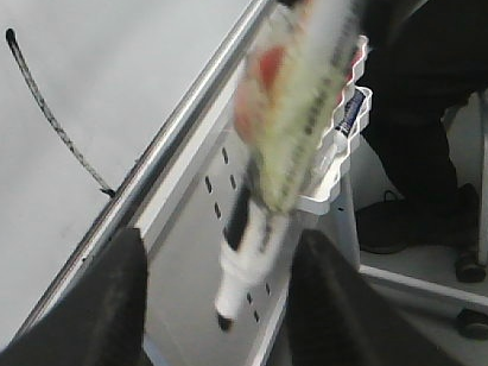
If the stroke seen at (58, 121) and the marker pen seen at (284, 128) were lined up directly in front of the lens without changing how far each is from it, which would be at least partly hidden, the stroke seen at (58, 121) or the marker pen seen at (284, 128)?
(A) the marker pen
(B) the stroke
(B)
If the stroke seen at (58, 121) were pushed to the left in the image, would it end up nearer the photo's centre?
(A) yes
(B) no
(B)
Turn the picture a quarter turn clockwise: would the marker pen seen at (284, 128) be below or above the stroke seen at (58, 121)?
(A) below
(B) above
(A)
